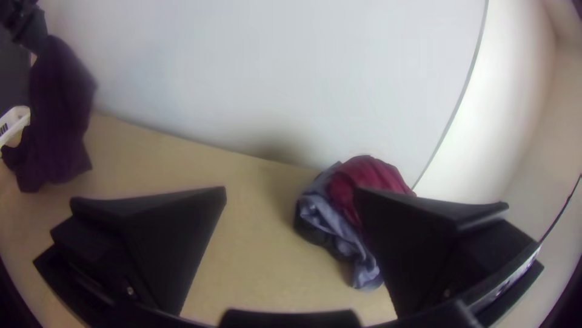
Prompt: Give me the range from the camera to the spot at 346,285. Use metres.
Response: Approximately 0.274 m.

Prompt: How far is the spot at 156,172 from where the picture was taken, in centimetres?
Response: 37.5 cm from the camera.

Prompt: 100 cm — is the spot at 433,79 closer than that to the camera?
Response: Yes.

